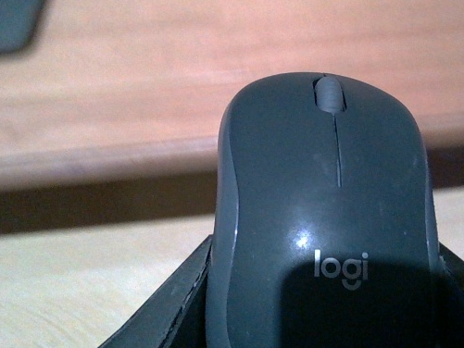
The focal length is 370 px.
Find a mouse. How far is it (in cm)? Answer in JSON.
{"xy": [325, 258], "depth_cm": 7.7}
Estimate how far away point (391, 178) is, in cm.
8.9
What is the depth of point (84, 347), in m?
0.218
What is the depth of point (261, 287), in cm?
7.6
